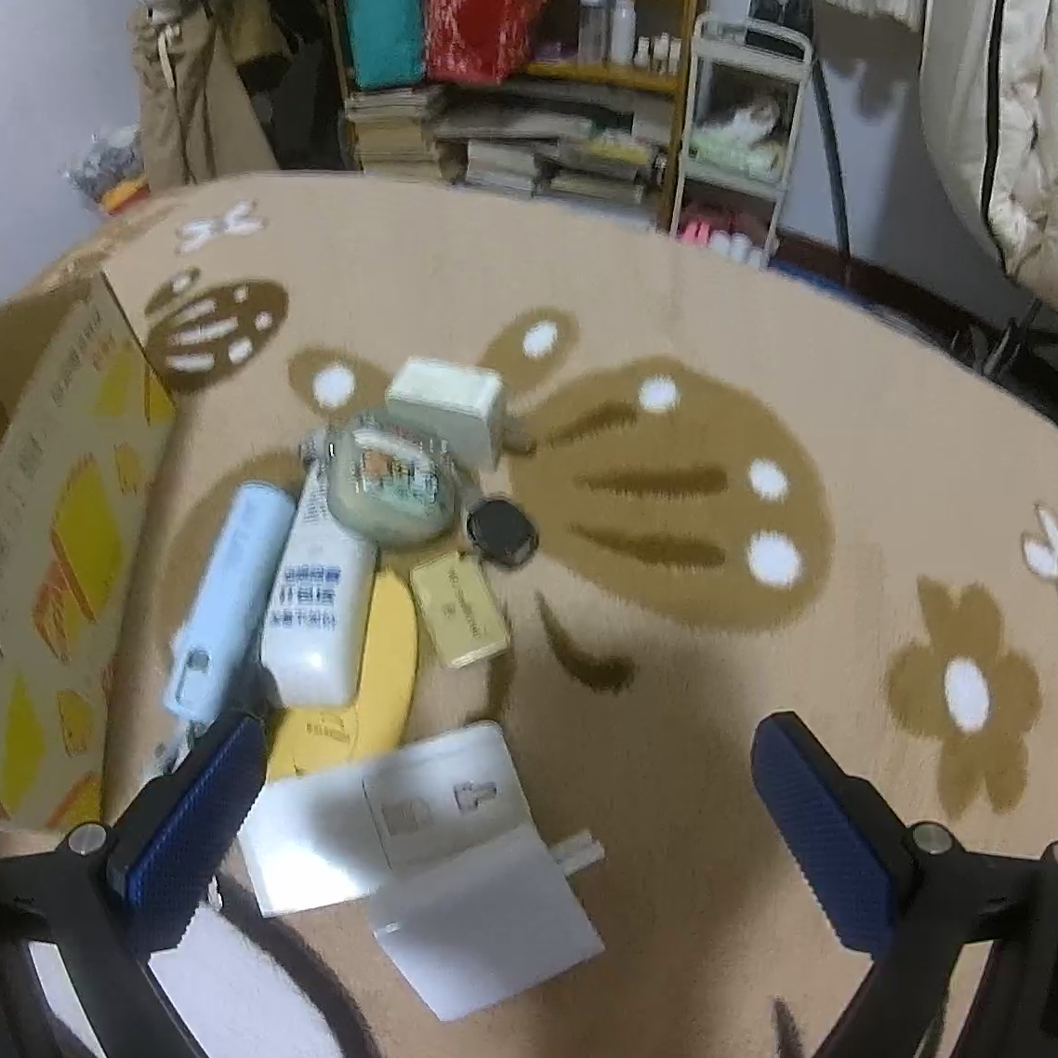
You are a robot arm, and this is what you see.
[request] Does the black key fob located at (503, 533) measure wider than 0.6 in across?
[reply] Yes.
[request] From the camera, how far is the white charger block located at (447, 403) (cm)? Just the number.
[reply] 24.2
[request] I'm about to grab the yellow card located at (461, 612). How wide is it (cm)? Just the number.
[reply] 3.3
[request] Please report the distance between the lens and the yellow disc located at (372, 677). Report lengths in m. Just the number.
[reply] 0.221
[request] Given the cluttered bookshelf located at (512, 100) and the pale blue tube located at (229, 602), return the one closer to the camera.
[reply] pale blue tube
